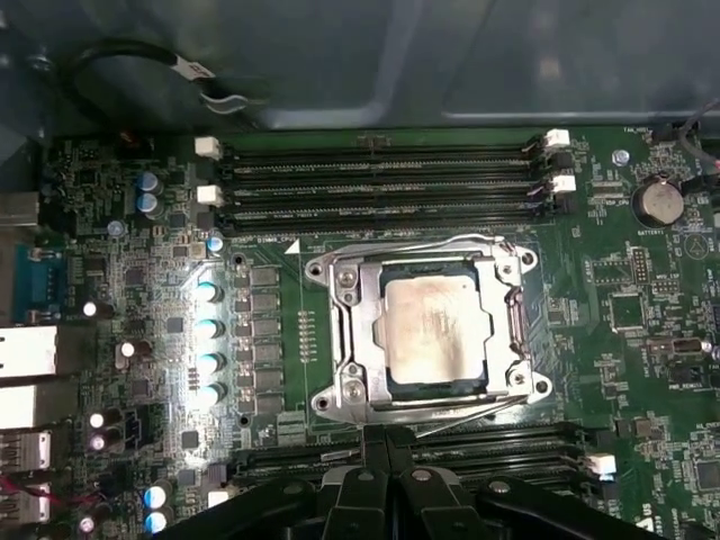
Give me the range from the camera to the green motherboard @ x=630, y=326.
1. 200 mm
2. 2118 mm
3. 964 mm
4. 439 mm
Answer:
1
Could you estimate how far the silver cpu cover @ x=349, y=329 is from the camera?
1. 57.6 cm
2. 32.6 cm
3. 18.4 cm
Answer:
3
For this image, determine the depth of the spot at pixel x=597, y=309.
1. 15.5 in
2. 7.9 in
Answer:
2
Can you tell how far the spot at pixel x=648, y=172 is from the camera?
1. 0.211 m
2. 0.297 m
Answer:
1
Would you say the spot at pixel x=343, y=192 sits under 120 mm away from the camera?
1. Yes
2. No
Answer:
2
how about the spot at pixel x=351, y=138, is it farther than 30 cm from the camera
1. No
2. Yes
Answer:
1
